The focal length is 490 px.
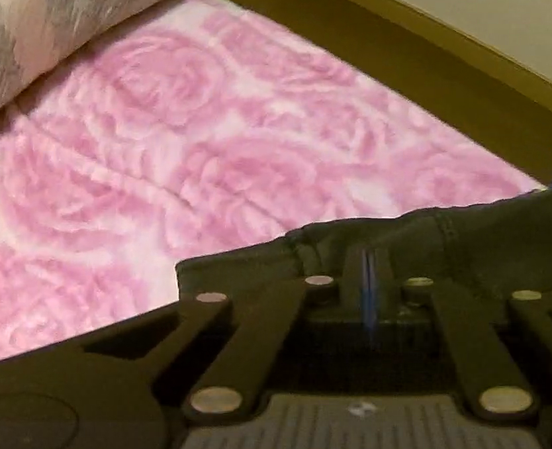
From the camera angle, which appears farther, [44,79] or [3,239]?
[44,79]

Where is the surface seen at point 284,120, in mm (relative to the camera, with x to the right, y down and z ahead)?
(6, -73, 342)

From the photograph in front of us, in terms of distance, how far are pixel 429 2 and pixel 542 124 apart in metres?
0.452

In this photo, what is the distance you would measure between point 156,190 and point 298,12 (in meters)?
1.130

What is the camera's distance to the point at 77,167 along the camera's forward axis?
33.3 centimetres

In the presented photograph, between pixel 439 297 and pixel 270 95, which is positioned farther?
pixel 270 95

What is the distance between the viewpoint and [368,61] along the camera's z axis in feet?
3.853

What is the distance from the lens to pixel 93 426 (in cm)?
6.0

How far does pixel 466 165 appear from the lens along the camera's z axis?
0.319 meters

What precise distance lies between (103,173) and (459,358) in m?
0.302

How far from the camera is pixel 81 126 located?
35.1 cm

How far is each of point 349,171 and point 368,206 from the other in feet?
0.094

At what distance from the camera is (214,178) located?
32.1 centimetres

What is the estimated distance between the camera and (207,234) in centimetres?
30.1

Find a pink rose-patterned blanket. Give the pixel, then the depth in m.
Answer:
[160,141], 0.339 m

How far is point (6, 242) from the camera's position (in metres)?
0.306

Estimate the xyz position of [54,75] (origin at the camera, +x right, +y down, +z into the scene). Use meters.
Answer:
(-0.193, -0.117, 0.376)

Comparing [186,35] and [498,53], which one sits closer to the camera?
[186,35]
